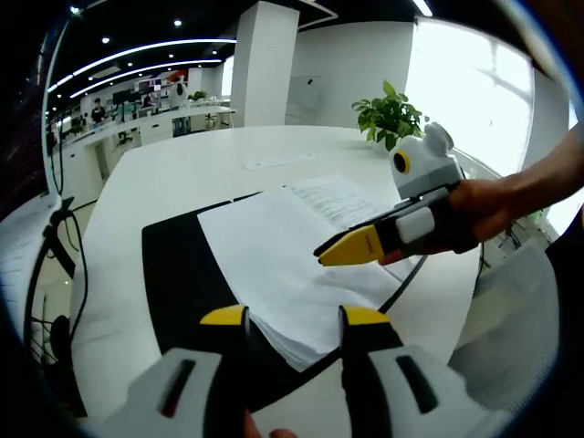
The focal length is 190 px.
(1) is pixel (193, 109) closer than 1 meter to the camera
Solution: no
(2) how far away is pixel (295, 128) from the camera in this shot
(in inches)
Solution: about 43.0 inches
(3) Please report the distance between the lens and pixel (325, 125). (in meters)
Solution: about 2.931 meters
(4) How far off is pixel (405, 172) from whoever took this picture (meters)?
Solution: about 0.181 meters
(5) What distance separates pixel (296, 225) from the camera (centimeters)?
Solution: about 31.4 centimeters
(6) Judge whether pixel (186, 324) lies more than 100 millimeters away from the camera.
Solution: yes
